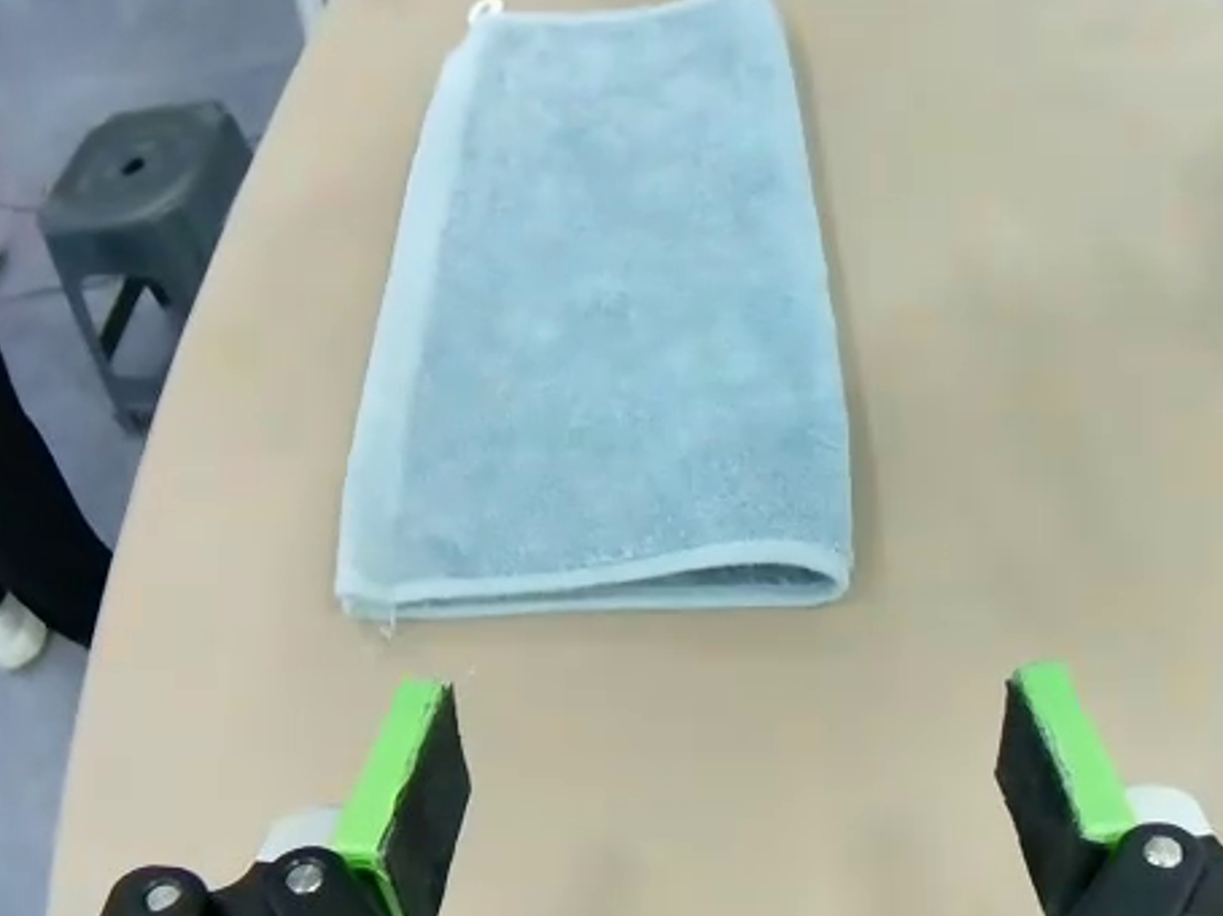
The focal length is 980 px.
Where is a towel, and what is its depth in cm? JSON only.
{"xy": [607, 424], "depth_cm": 34.8}
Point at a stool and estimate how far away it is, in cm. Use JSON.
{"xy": [138, 203], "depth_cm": 109.0}
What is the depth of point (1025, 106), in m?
0.479
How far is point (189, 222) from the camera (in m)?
1.127
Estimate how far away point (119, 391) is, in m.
1.329
